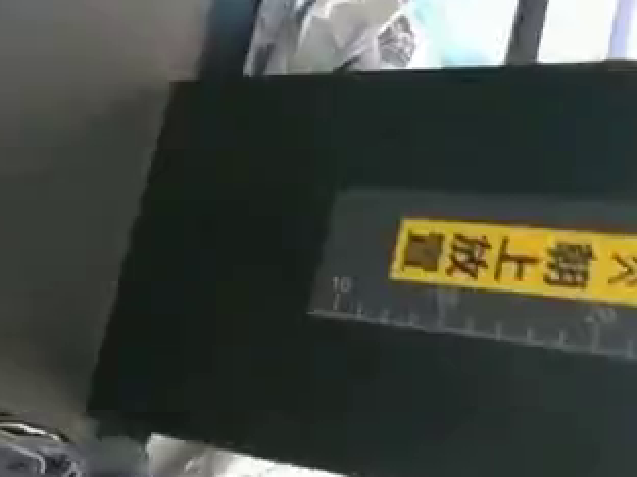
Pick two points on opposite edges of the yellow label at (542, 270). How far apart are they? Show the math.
Actual span ≈ 2.1 cm
Edges: (540, 293), (547, 229)
Apparent span = √((547 − 540)² + (293 − 229)²) = 64 px
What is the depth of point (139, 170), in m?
0.386
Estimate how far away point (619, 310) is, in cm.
25.4
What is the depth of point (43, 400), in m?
0.358
